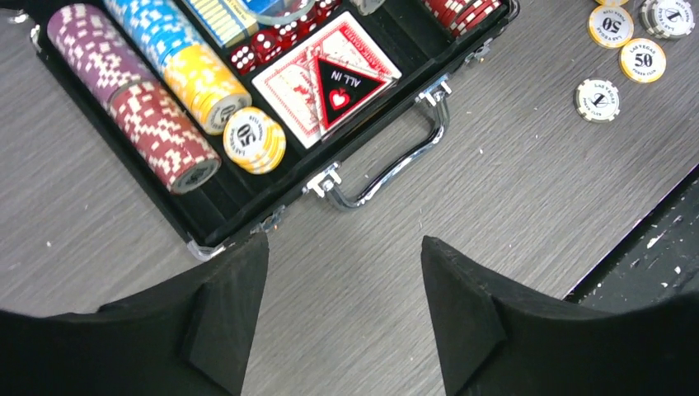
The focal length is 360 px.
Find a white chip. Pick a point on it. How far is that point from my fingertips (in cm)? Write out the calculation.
Where the fingertips would meet: pixel (341, 243), depth ~ 14.9 cm
White chip: pixel (595, 92), depth ~ 29.5 cm
Forward = object depth - fingertip depth = 29.5 - 14.9 = 14.6 cm
Right of the fingertips ~ 20.9 cm
Down from the fingertips ~ -10.7 cm
Total distance = sqrt(forward**2 + right**2 + down**2) = sqrt(14.6**2 + 20.9**2 + (-10.7)**2) = 27.6 cm
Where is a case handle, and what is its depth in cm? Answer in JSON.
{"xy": [324, 185], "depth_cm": 24.5}
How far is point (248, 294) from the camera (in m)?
0.121
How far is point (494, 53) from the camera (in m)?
0.297
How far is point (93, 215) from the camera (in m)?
0.263
